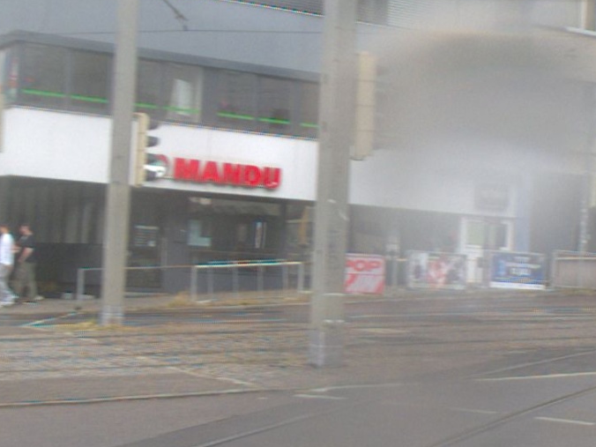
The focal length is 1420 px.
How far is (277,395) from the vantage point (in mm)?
13206

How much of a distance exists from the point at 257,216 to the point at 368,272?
4682mm

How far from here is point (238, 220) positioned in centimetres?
3768

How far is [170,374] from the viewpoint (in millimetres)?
14616

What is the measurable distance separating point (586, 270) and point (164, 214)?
45.0 feet

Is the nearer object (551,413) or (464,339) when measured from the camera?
(551,413)

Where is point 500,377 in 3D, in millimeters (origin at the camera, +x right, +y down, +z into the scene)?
(2092, 1521, 14628)

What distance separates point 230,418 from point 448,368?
4453mm

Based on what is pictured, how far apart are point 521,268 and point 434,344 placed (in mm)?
18684

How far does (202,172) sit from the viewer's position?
35537 mm

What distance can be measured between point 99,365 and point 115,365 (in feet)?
0.62

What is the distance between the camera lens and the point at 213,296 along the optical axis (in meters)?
33.2

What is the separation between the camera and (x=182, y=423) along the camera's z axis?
11347mm

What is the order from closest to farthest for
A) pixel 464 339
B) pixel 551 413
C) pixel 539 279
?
1. pixel 551 413
2. pixel 464 339
3. pixel 539 279

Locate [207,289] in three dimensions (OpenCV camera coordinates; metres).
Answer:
(-2.36, 1.64, 37.29)

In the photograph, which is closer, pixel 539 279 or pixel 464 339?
pixel 464 339

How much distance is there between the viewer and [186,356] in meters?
17.3

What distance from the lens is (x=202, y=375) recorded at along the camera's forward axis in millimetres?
14689

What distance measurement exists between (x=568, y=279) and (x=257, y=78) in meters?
9.75

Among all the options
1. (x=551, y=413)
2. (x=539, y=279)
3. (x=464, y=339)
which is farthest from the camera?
(x=539, y=279)

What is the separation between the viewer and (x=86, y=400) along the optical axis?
12420 mm

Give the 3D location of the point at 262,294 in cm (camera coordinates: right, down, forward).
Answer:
(-82, 157, 3334)
